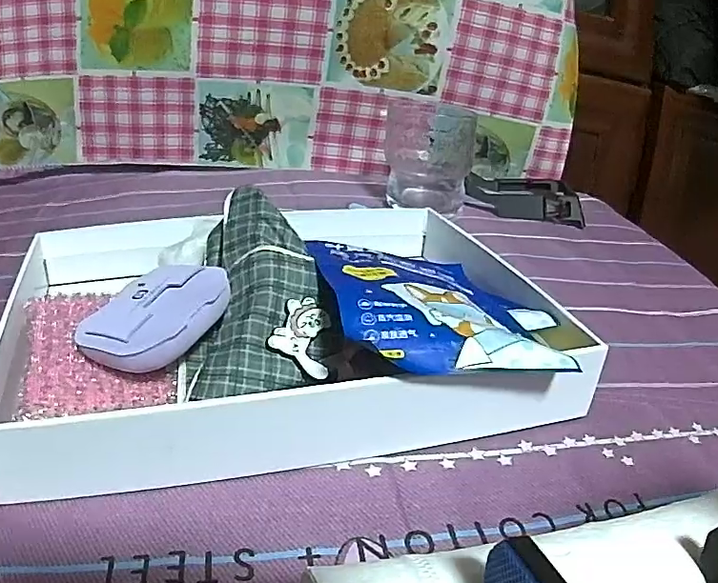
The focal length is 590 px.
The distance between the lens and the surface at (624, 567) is 11.9 cm.
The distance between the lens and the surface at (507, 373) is 23.6 cm.
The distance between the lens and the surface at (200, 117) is 57.5 cm.
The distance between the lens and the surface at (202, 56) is 53.5 cm.
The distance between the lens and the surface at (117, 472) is 19.1 cm.
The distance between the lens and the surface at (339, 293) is 22.8 cm.
